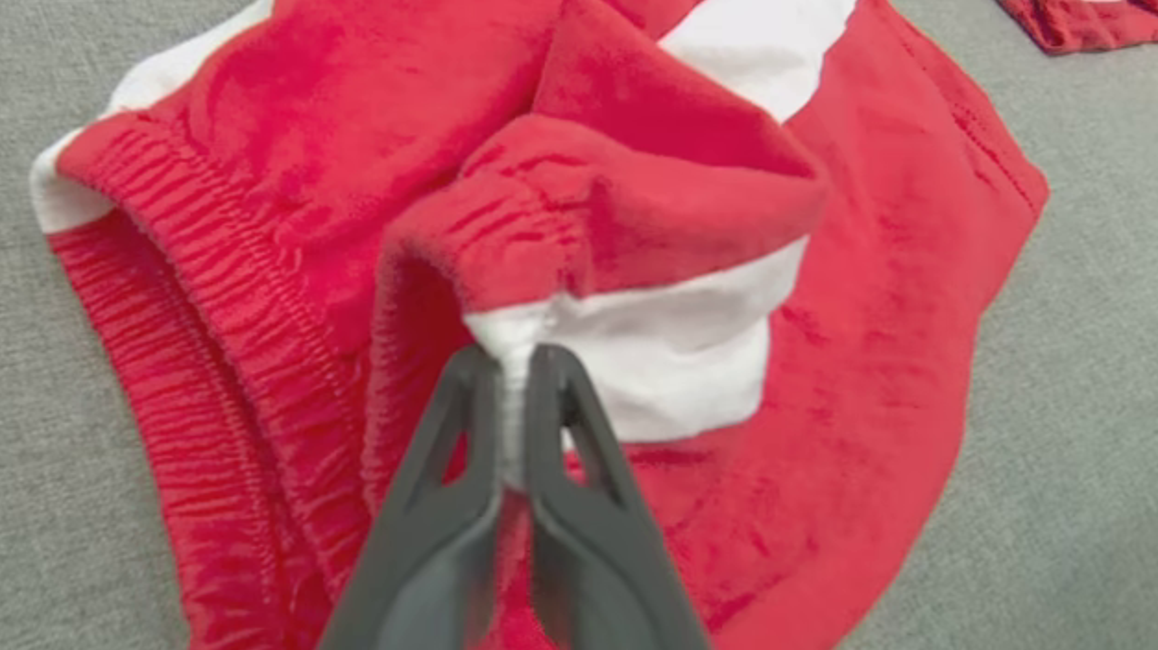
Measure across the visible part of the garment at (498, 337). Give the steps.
Actual size ≈ 18.1 cm
Opposite edges: (134, 68), (867, 610)
Size in the image = sqrt((867 - 134)^2 + (610 - 68)^2) = 912 px
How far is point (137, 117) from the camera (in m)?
0.158
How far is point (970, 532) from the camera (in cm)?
23.2
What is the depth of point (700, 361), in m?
0.133
